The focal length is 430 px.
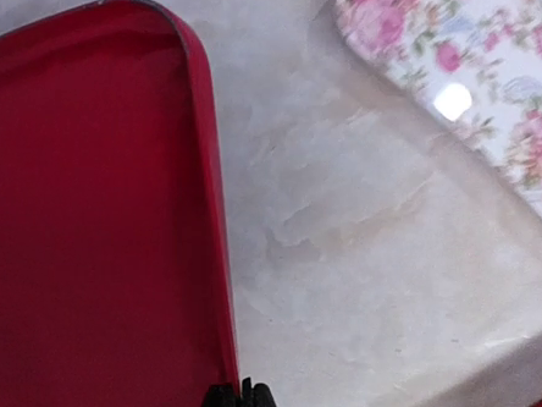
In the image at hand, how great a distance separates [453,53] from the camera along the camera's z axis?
0.186 meters

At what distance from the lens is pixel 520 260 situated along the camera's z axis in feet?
0.602

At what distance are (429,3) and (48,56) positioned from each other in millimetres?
174

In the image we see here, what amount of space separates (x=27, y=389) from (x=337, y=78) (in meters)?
0.167

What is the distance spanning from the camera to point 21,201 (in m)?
0.101

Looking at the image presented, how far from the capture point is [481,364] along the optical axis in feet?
0.584

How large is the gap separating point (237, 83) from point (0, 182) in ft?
0.354

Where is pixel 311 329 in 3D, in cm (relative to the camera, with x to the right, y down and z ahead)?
(1.7, 5.2, 17.4)

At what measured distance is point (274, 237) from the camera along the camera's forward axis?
0.176 metres

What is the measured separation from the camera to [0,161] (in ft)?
0.338

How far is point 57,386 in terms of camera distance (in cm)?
9.9

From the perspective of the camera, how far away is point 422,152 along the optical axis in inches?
7.23

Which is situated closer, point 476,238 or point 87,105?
point 87,105

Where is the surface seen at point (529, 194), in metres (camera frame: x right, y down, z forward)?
(0.125, -0.003, 0.183)

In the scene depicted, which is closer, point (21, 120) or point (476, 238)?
point (21, 120)

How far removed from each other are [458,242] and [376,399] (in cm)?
7.7

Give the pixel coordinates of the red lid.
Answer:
[48, 248]
